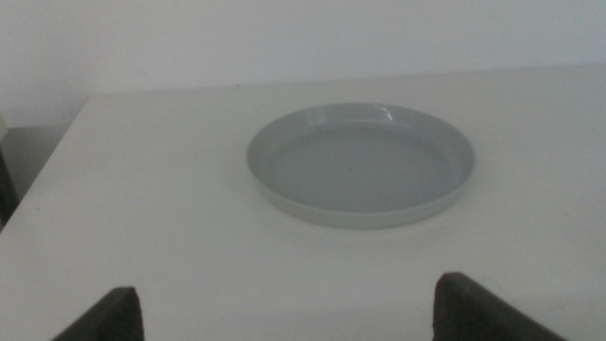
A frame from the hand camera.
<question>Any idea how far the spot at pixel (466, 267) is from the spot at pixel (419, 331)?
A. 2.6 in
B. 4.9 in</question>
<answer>A</answer>
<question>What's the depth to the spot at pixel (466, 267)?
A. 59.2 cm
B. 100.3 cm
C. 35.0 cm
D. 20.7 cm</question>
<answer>C</answer>
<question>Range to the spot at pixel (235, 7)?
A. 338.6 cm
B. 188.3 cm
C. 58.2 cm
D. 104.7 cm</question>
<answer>C</answer>
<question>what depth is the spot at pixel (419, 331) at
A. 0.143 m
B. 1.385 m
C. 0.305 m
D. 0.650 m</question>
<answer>C</answer>
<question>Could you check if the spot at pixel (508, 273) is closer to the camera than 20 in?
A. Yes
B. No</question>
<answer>A</answer>
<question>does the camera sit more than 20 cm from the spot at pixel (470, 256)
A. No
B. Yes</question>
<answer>B</answer>
